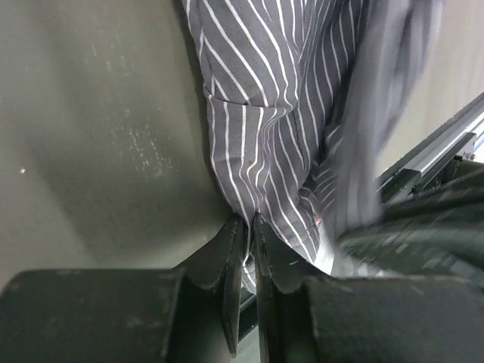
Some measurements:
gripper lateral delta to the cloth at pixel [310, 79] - 3.1 centimeters right
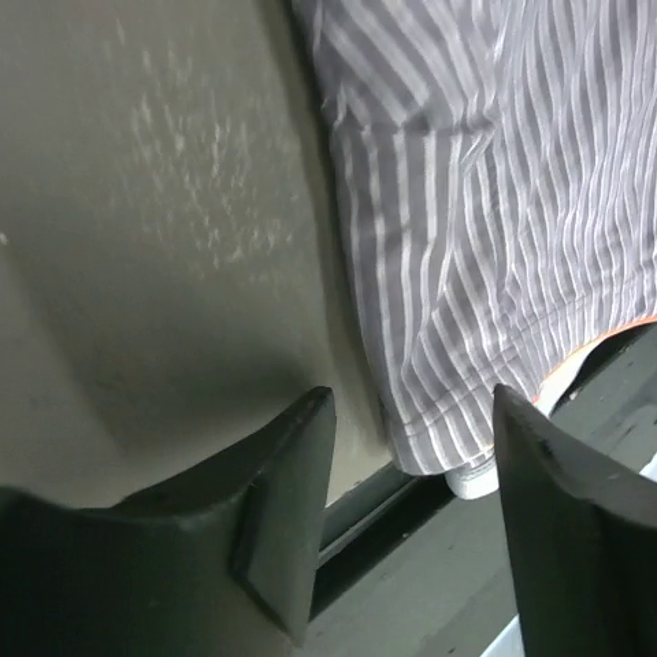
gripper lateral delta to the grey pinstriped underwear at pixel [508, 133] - 2.8 centimeters right
